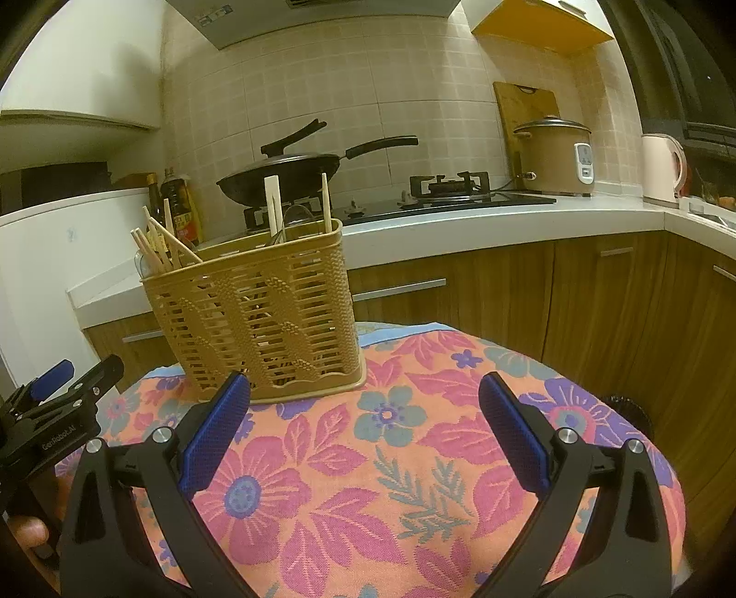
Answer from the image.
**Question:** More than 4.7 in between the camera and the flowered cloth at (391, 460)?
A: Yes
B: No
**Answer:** A

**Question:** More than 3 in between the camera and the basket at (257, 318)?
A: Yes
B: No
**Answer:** A

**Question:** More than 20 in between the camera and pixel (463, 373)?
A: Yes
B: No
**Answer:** B

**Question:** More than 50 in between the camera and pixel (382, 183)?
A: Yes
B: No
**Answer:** B

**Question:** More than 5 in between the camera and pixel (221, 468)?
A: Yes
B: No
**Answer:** A

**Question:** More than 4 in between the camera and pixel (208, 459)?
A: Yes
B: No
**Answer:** B

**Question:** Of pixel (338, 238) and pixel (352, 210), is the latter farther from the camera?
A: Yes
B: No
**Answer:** A

